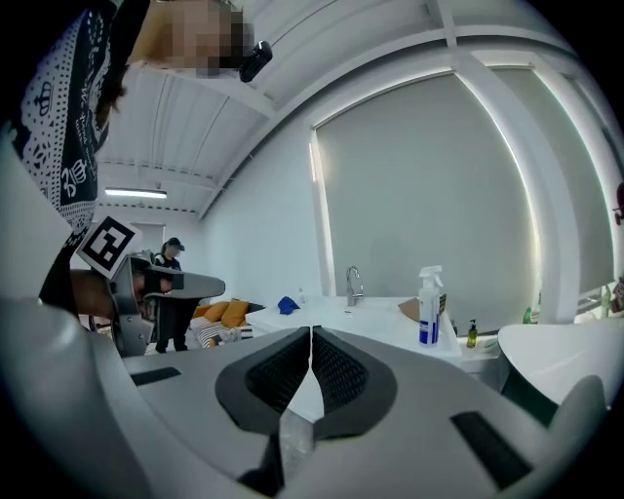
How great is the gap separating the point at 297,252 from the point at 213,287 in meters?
1.09

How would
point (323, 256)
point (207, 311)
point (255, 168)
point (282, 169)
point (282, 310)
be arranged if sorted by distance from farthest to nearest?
point (207, 311), point (255, 168), point (282, 169), point (323, 256), point (282, 310)

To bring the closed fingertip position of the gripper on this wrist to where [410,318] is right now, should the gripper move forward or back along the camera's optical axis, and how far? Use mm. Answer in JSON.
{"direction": "forward", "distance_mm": 456}

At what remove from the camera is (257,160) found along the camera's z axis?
174.3 centimetres

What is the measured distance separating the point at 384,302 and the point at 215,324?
2063 millimetres

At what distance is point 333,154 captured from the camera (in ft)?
3.98

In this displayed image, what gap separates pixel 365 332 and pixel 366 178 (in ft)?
3.52

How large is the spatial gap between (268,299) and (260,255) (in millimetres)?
506

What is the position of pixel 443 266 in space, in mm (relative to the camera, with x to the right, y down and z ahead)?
(831, 73, 740)

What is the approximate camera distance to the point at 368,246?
3.446ft

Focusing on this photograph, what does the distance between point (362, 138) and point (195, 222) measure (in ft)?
14.30

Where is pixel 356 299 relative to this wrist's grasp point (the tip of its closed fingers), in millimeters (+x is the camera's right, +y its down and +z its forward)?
(288, 230, 774)

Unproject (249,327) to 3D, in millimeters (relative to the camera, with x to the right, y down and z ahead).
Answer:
(-564, 656, 1173)

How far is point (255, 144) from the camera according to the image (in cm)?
160.6

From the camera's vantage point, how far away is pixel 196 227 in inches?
133.34

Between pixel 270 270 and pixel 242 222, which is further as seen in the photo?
pixel 242 222

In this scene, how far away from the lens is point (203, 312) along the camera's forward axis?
6.645 feet

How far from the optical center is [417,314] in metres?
0.56

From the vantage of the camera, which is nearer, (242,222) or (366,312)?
(366,312)

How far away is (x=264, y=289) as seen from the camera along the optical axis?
1585 millimetres

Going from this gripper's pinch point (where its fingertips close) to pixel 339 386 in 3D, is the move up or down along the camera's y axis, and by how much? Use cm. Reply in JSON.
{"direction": "down", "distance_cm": 2.5}

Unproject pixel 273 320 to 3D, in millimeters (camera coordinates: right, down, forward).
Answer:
(-223, 379, 793)

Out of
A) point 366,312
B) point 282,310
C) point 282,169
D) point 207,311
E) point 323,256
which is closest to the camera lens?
point 366,312

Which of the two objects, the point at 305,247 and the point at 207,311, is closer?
the point at 305,247

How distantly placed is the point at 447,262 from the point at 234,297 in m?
2.60

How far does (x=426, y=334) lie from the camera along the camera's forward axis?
0.34m

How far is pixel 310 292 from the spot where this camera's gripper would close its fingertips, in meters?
1.09
